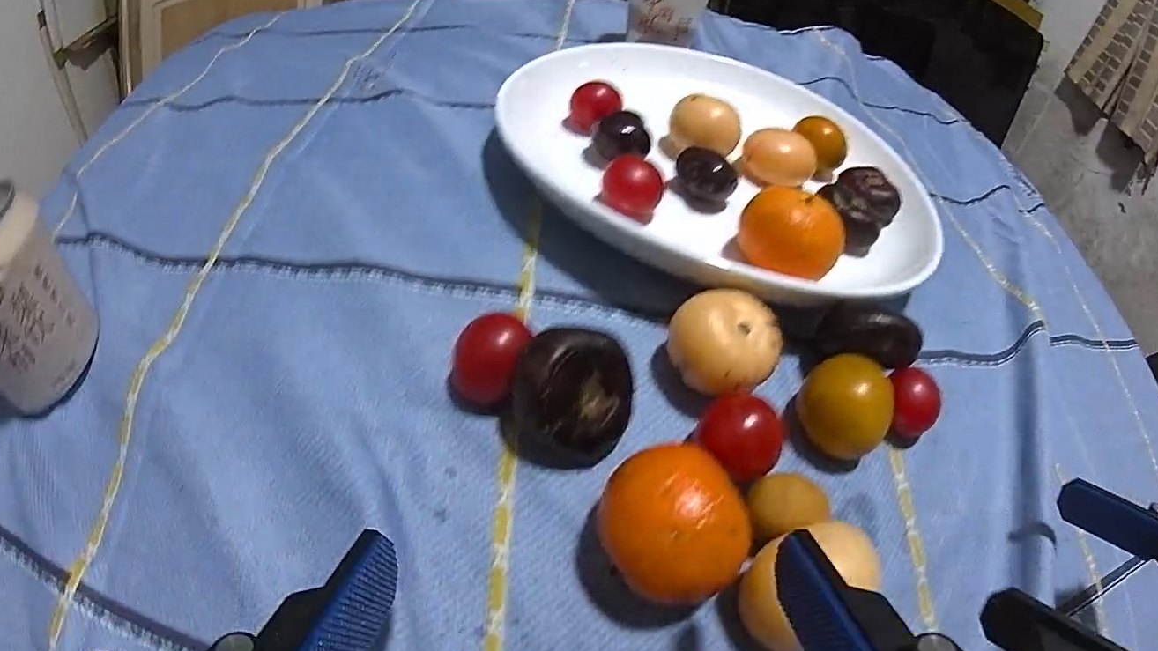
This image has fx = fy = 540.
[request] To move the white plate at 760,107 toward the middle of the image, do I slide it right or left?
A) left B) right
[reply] A)
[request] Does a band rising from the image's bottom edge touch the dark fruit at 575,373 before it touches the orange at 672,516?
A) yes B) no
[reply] B)
